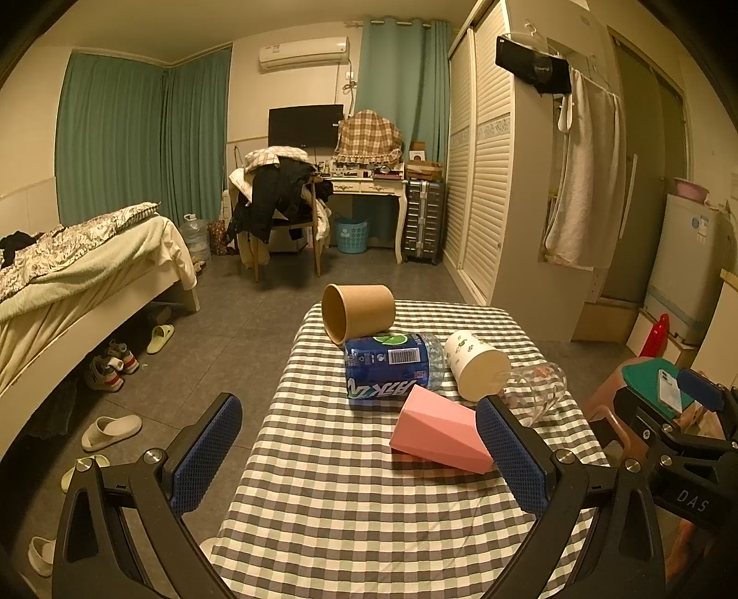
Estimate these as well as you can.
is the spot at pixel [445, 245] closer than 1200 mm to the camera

no

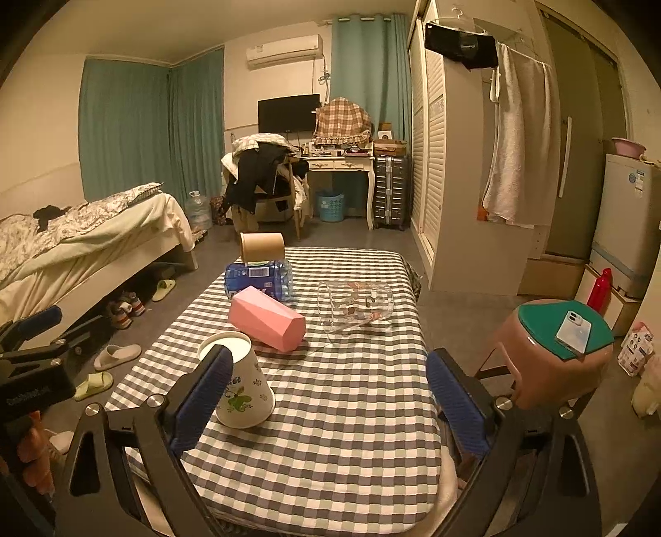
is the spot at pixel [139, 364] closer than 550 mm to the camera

yes

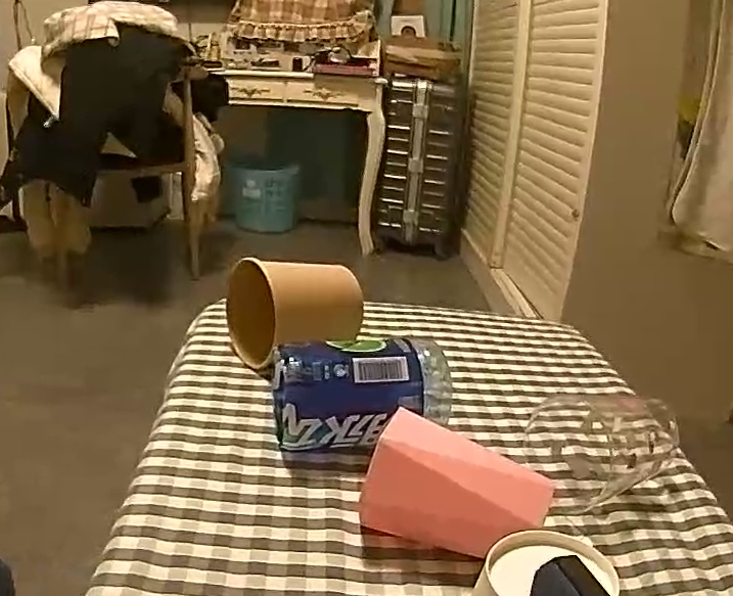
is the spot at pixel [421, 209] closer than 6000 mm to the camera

yes

